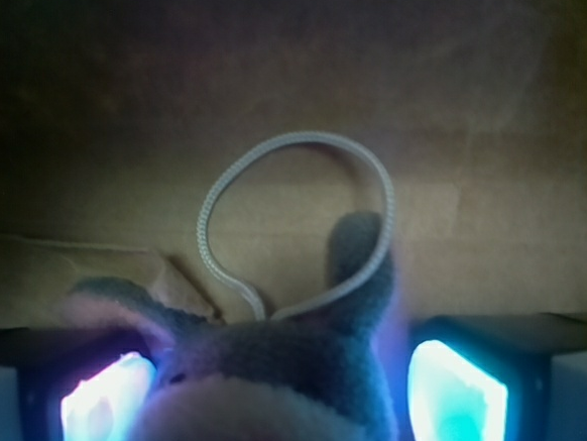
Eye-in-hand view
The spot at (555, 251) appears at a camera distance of 6.6 centimetres.
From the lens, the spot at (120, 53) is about 5.2 centimetres away.
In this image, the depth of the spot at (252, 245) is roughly 6.3 centimetres.
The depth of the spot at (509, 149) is 6.5 centimetres.
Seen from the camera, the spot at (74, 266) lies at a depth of 6.2 centimetres.
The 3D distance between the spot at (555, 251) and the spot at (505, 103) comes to 3.1 centimetres.
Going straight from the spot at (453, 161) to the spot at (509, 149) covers 1.1 centimetres.
